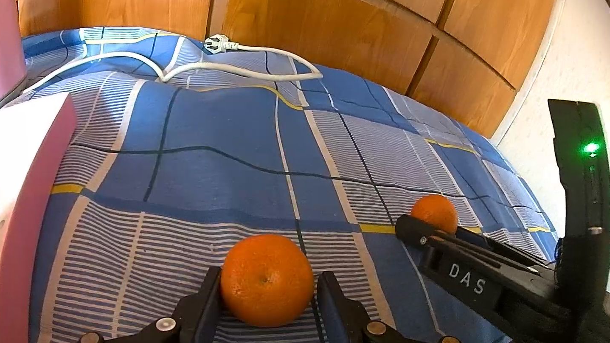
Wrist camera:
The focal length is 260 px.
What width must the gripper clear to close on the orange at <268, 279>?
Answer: The orange at <268, 279>: about 3.8 centimetres.
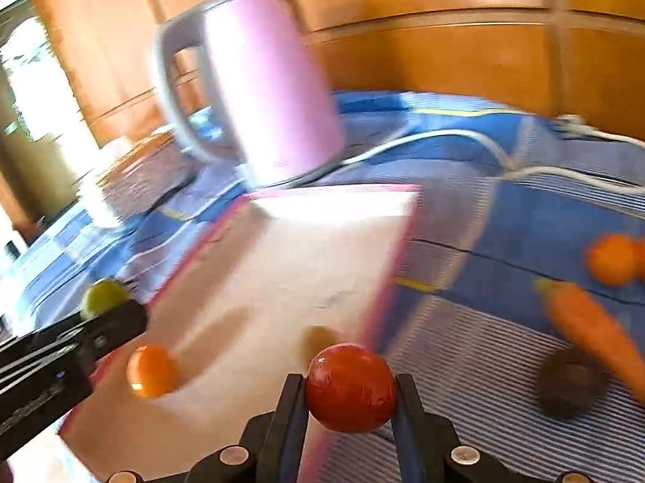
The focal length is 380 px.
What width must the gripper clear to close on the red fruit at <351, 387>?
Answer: The red fruit at <351, 387>: about 2.6 centimetres.
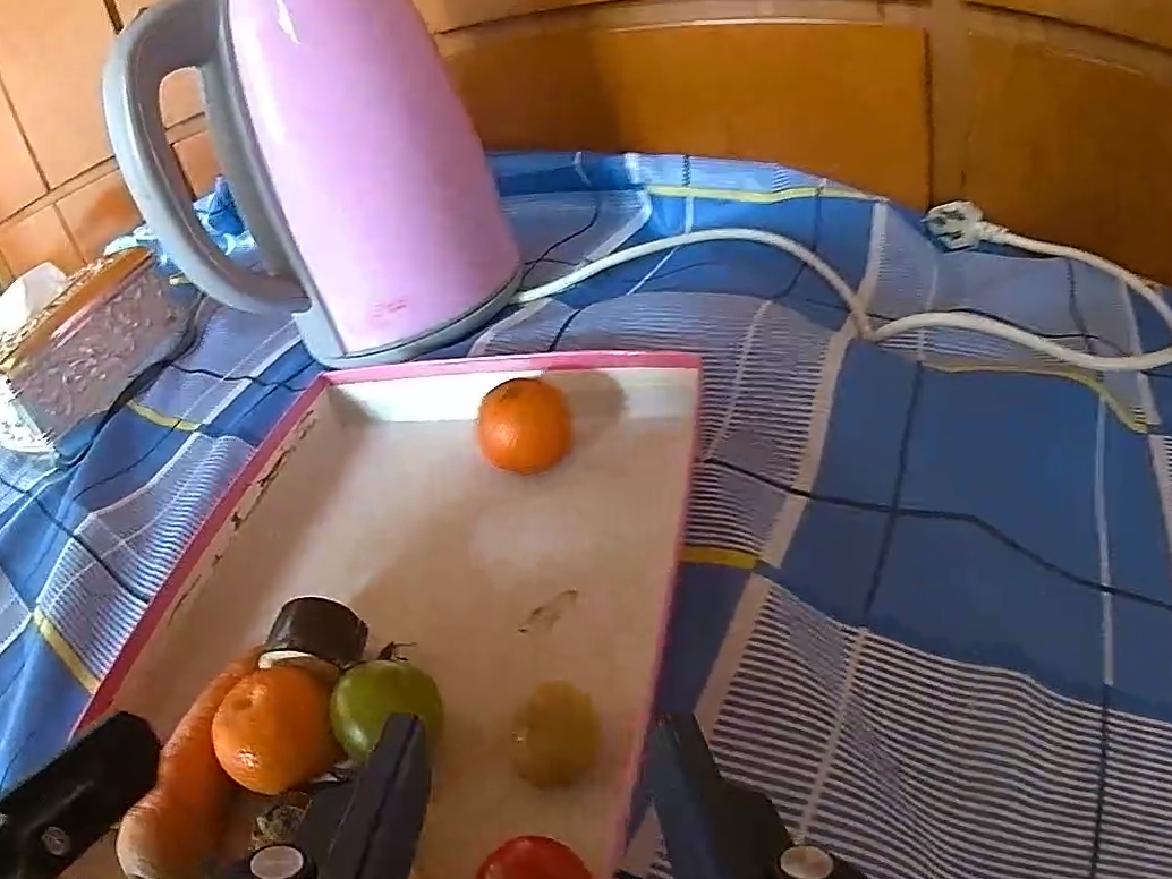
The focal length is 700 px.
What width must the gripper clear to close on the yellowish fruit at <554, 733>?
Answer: The yellowish fruit at <554, 733>: about 2.4 centimetres.
